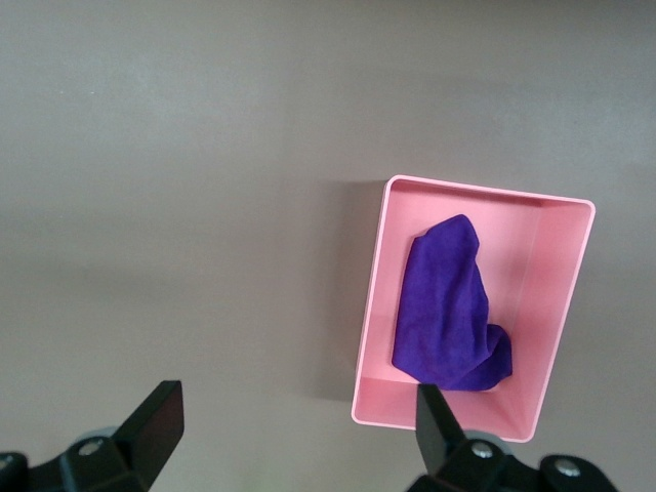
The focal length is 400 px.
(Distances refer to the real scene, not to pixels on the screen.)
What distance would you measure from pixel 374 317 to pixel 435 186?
20.9 cm

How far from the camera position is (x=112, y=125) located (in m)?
0.53

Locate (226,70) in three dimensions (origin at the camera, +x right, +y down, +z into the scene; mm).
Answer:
(-137, -233, 517)

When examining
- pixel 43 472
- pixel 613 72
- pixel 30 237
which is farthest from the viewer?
pixel 30 237

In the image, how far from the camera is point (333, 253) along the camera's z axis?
0.56 metres

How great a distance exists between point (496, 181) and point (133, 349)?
58.4cm

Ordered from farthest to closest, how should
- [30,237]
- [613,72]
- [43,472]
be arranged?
1. [30,237]
2. [613,72]
3. [43,472]

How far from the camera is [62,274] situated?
22.81 inches

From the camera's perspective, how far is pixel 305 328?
23.19 inches

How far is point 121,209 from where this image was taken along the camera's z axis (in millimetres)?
557

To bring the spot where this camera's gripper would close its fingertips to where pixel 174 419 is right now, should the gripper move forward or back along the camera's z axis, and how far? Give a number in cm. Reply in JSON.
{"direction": "back", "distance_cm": 2.0}

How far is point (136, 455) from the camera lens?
0.11 metres

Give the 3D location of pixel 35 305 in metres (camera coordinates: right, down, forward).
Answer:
(-0.444, 0.088, 0.591)

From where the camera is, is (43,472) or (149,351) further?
(149,351)

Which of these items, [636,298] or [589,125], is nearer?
[589,125]

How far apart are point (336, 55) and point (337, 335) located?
0.39 metres

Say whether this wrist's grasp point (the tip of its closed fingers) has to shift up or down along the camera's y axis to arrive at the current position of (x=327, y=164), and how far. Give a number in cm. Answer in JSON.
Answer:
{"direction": "up", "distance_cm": 17.3}

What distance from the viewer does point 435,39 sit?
1.654 ft

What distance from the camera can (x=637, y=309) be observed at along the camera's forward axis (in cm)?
57.2

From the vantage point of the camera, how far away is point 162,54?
1.688ft

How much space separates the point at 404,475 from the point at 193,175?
0.57m

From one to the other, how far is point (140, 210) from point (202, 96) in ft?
0.59

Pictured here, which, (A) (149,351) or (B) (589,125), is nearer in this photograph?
(B) (589,125)

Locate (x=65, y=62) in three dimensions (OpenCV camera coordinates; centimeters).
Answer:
(-35.1, -24.5, 51.9)

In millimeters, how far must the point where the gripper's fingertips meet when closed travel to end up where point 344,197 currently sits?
407

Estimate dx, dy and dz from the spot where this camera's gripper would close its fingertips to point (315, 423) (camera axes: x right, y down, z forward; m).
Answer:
(-0.013, 0.218, 0.459)

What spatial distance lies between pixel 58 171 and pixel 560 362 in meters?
0.78
